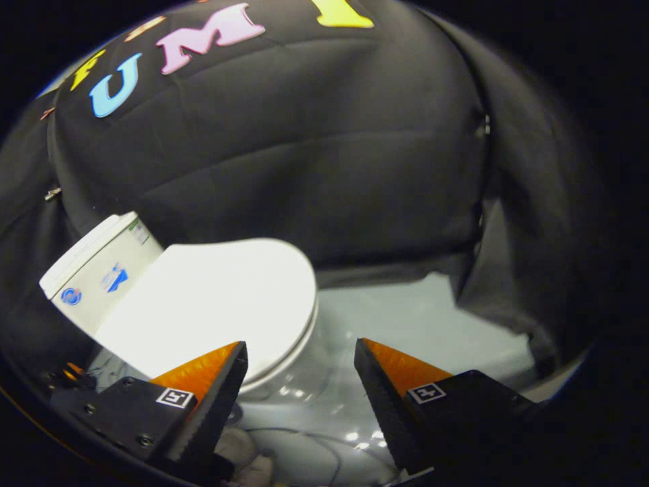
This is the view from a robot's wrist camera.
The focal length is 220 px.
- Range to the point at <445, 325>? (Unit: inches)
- The camera is 20.3 in from the point at <445, 325>.
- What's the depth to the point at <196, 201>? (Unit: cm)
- It's roughly 63.3 cm from the lens.
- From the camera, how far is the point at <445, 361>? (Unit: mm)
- It's roughly 428 mm from the lens.
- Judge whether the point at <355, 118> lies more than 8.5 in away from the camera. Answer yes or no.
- yes
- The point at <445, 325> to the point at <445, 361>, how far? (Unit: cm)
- approx 12.2 cm
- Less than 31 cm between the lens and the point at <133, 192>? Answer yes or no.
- no
